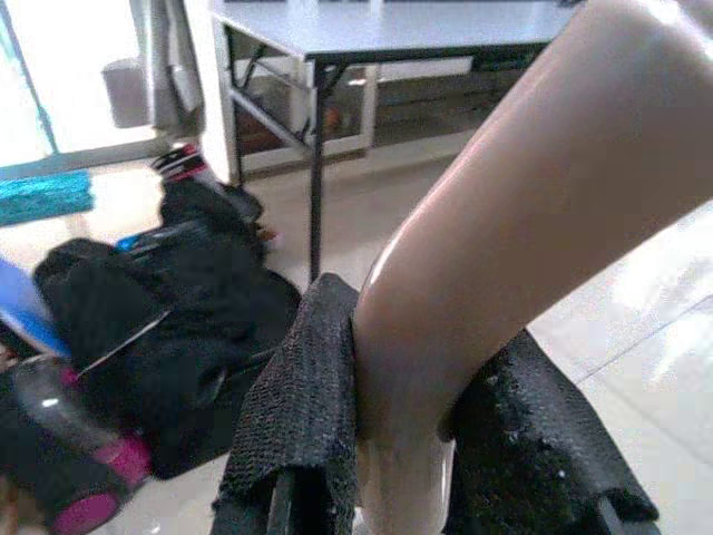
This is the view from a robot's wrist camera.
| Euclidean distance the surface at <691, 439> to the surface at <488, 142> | 49.8 inches |
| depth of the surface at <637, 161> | 2.7 inches |
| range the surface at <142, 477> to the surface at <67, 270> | 16.5 inches |
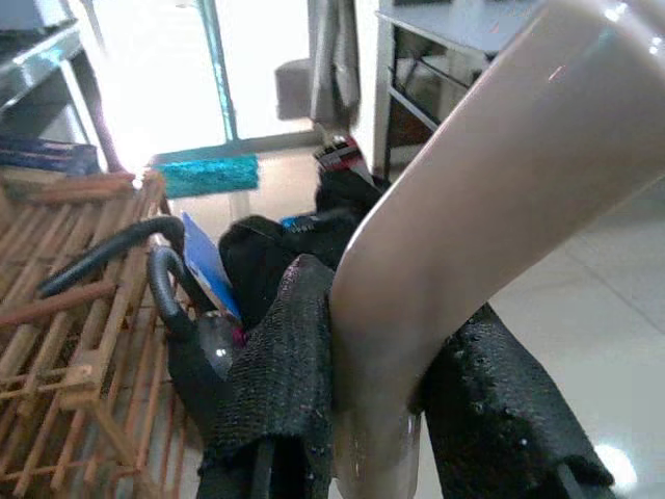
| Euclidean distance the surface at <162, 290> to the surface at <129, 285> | 2.9 inches |
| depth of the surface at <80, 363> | 21.1 inches |
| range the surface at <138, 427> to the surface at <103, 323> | 7.5 inches |
